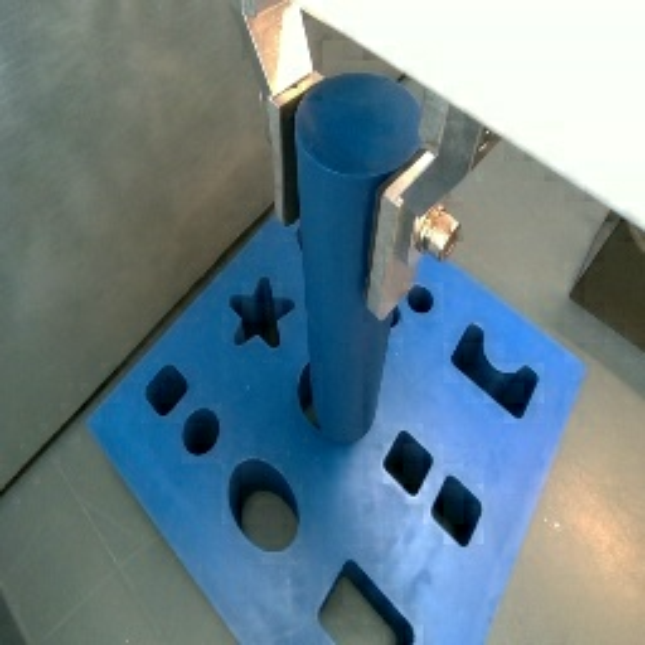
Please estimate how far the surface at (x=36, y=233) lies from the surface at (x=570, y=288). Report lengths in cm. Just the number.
42.8
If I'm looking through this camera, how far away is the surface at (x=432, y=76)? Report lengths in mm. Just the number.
77
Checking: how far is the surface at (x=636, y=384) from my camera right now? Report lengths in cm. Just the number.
30.9
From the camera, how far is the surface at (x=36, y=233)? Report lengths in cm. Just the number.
27.1
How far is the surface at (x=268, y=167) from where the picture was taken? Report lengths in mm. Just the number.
374
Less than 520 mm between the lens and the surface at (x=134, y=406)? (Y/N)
Y.
